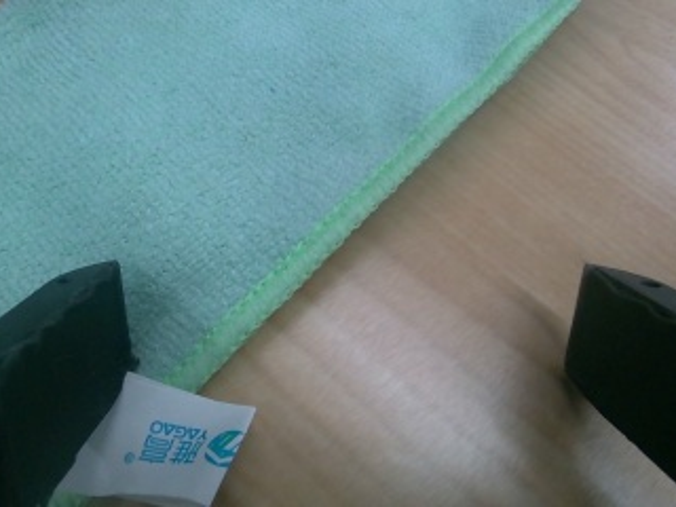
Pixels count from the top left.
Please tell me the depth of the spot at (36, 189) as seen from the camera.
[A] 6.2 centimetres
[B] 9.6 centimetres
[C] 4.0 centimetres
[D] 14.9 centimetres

B

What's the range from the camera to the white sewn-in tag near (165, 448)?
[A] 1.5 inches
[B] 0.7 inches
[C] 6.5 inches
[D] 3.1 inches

D

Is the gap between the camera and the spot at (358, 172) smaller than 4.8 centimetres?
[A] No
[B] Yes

A

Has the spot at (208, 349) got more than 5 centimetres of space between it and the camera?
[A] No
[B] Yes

B

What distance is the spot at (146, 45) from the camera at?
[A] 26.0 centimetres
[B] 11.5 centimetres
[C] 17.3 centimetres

B

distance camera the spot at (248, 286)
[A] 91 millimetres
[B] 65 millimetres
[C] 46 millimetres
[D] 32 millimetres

A

